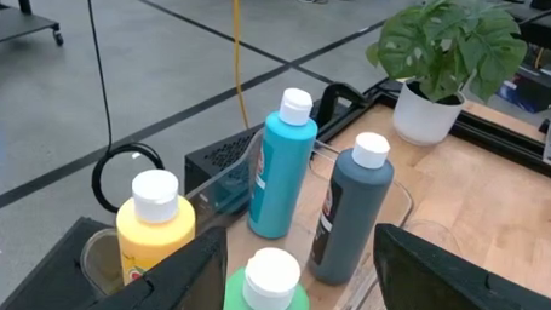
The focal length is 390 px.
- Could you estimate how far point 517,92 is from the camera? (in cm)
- 270 centimeters
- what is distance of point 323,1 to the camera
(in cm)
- 436 centimeters
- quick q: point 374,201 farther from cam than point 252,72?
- nope
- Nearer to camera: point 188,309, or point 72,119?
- point 188,309
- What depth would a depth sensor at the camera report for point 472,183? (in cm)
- 59 centimeters
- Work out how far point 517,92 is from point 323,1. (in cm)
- 236 centimeters
